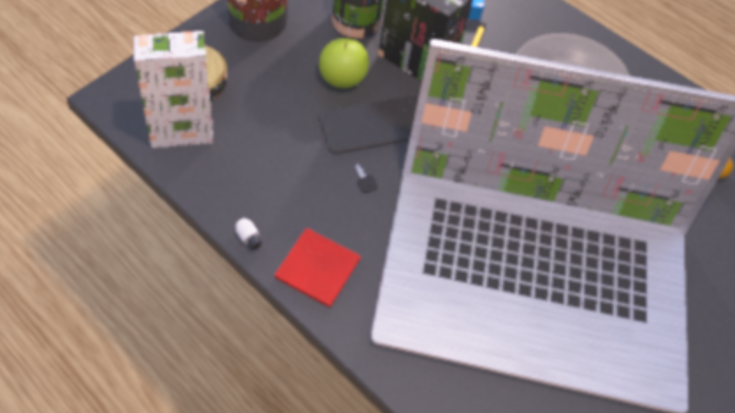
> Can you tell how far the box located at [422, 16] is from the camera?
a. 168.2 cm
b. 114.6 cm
b. 114.6 cm
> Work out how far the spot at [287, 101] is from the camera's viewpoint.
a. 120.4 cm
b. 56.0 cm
a. 120.4 cm
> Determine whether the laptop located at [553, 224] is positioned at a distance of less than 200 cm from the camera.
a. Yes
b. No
a. Yes
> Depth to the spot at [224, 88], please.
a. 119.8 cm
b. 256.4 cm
a. 119.8 cm
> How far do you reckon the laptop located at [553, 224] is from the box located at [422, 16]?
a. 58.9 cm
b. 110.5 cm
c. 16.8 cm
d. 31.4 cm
d. 31.4 cm
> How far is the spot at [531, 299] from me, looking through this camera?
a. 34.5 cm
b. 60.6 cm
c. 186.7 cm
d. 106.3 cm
d. 106.3 cm
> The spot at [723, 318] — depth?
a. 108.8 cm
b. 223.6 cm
a. 108.8 cm
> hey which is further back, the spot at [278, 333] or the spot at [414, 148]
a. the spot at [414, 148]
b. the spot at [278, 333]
b. the spot at [278, 333]
